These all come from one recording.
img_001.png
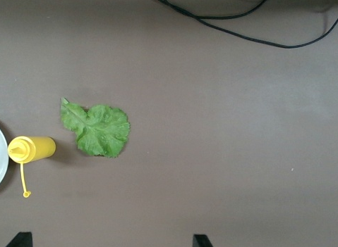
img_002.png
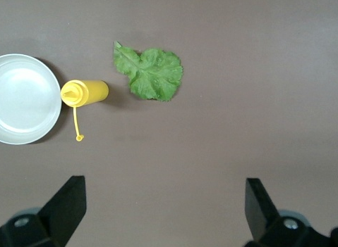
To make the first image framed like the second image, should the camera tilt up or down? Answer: down
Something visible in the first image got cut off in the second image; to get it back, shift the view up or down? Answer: up
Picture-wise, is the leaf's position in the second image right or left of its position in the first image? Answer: right
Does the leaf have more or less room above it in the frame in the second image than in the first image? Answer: less
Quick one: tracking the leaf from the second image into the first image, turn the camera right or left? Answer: left
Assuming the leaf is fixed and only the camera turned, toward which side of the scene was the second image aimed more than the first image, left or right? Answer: left
